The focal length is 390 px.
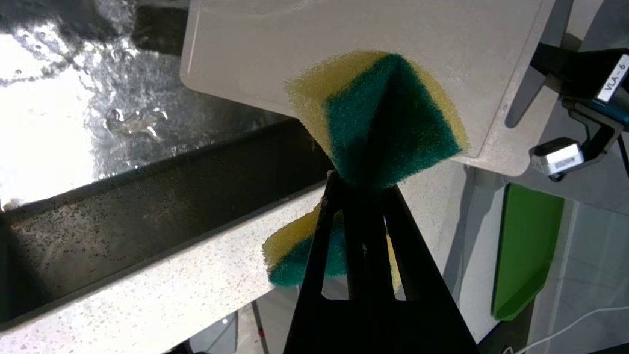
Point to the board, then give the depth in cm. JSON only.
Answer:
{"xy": [361, 29], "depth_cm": 35.5}

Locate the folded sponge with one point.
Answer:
[382,115]

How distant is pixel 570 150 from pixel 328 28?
0.279m

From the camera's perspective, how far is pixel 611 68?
349 millimetres

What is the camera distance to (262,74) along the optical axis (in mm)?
372

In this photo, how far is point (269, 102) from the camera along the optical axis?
377mm

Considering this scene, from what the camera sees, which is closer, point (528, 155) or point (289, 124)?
point (528, 155)

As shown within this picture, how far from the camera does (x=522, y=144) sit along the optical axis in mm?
414

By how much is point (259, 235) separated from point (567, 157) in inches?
13.22

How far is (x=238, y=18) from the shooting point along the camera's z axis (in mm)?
363

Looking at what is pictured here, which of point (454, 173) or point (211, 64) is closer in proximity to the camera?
point (211, 64)

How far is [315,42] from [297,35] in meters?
0.018

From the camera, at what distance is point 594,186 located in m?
0.560

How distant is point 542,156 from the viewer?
0.405 meters

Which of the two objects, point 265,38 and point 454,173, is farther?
point 454,173

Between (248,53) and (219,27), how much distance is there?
0.034 m

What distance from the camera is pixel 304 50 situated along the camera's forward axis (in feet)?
1.193

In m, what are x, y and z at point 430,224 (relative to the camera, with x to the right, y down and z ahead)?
(0.188, 0.077, 0.624)

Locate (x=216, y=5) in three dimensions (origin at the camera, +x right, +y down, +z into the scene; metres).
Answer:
(-0.088, -0.154, 0.362)
